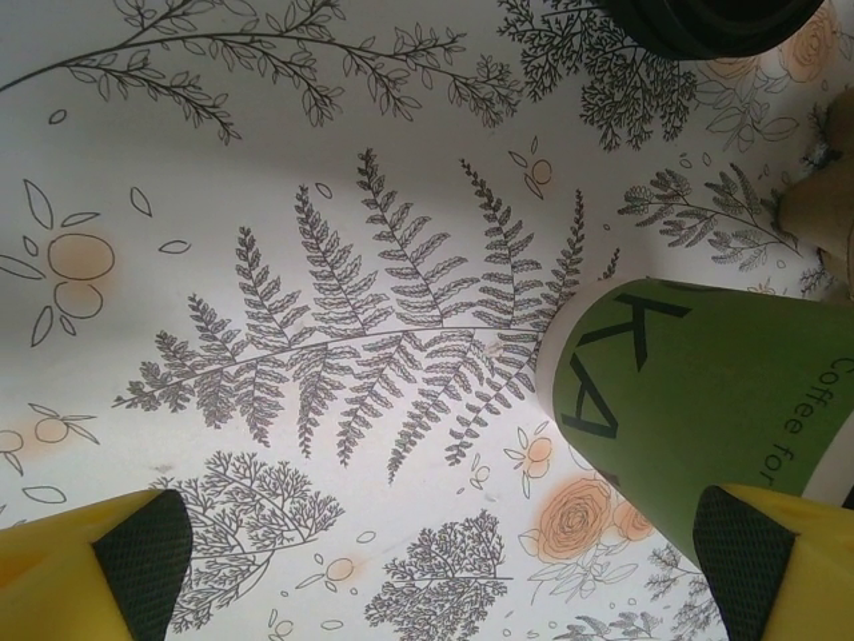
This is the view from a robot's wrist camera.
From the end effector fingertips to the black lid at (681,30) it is 12.9 centimeters.
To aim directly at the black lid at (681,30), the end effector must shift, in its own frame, up.
